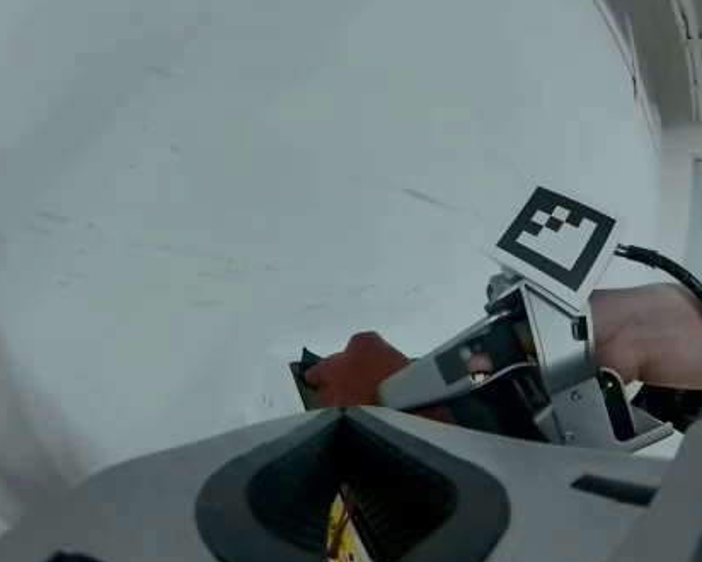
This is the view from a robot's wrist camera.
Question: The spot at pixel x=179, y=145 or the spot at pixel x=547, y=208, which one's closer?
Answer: The spot at pixel x=547, y=208.

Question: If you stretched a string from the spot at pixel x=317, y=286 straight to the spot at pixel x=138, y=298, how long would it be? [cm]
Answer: 20.6 cm.

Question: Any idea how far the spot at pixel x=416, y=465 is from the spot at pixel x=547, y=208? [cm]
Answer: 15.0 cm.

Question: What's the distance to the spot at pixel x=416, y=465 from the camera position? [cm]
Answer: 6.3 cm.

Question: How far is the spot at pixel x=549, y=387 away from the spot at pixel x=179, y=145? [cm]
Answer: 34.6 cm.

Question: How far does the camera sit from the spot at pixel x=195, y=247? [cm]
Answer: 24.1 cm.

